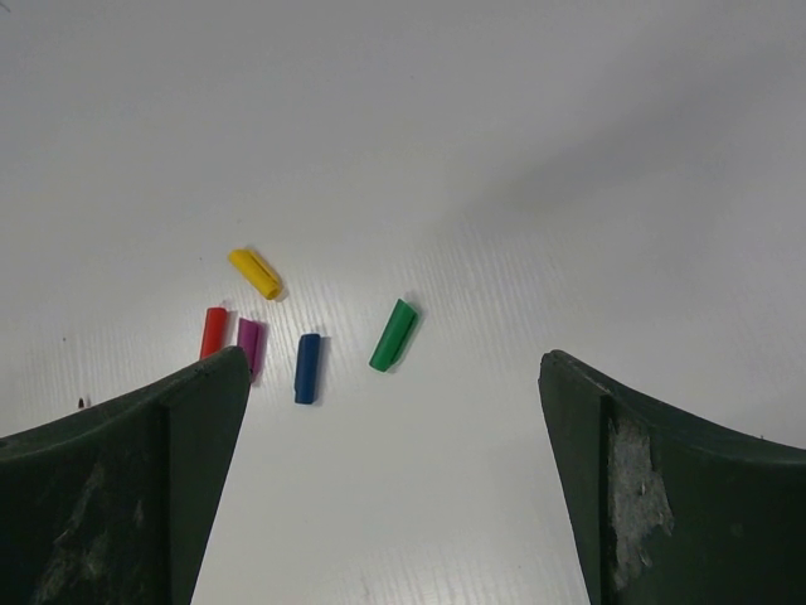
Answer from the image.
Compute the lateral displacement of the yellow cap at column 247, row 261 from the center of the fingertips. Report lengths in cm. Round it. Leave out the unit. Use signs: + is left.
10
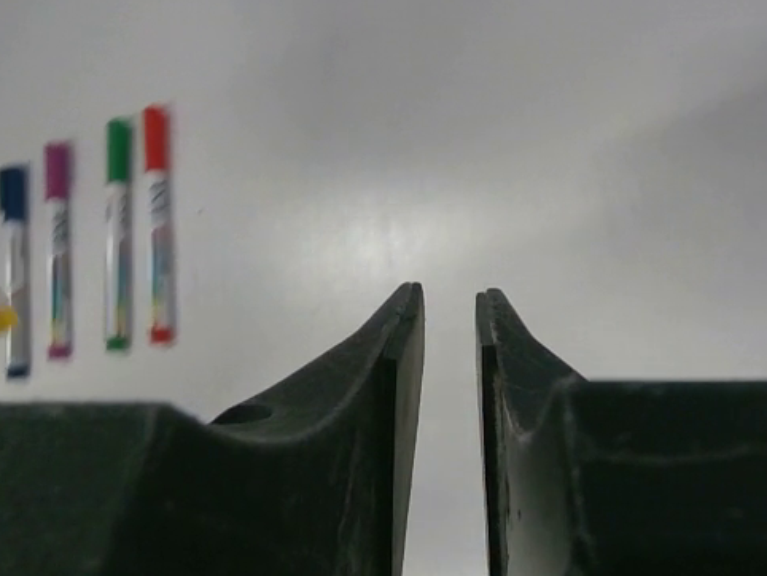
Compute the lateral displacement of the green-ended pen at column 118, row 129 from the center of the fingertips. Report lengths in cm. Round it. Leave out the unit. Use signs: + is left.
22
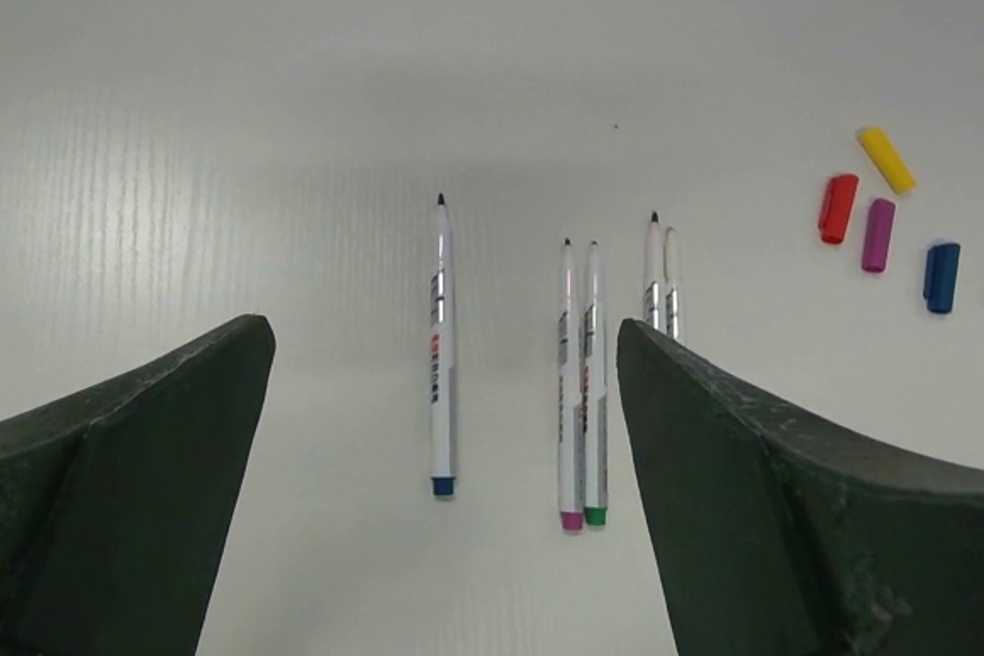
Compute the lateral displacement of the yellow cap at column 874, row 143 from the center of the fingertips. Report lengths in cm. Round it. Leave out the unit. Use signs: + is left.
-23
